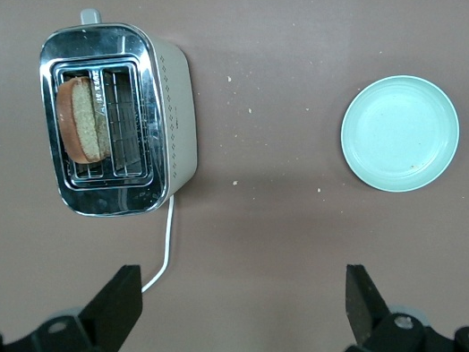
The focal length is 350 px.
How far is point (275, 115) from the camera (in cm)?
61.0
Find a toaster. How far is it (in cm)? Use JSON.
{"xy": [137, 72], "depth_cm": 42.8}
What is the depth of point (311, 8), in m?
0.584
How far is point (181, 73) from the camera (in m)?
0.541
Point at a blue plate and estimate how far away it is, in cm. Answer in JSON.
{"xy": [400, 127], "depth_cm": 59.8}
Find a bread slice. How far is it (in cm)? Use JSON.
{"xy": [81, 124], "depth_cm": 40.4}
